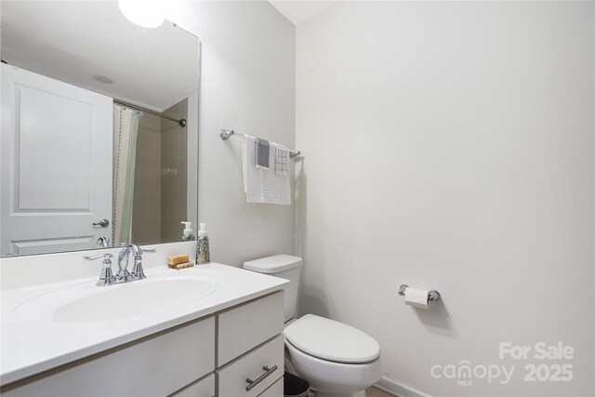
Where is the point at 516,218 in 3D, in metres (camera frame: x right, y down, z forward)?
(0.99, 0.09, 1.17)

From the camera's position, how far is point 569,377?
107cm

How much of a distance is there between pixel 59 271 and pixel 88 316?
0.76ft

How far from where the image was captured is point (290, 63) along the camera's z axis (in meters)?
1.94

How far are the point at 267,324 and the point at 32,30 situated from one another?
131 cm

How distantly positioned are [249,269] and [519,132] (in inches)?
57.2

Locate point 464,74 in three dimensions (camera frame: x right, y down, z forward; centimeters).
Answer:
(83, -62, 129)

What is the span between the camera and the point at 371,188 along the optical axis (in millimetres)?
1580

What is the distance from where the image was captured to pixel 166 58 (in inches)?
48.8

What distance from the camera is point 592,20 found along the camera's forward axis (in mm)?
1032

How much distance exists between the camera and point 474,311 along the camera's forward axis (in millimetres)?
1253

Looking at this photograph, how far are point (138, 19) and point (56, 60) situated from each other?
40 centimetres

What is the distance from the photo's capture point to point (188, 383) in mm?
667

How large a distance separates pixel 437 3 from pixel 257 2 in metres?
1.07

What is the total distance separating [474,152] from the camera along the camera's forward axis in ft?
4.16

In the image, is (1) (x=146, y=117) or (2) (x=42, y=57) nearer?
(2) (x=42, y=57)

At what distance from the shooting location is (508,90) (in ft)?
3.90

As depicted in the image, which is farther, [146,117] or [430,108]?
[430,108]

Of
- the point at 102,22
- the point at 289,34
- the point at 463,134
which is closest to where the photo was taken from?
the point at 102,22

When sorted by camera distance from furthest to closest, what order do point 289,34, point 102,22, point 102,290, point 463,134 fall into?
1. point 289,34
2. point 463,134
3. point 102,22
4. point 102,290

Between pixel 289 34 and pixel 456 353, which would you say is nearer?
pixel 456 353

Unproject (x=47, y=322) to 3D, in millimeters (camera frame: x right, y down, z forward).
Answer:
(-589, 292, 612)

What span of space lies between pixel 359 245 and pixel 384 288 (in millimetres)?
282
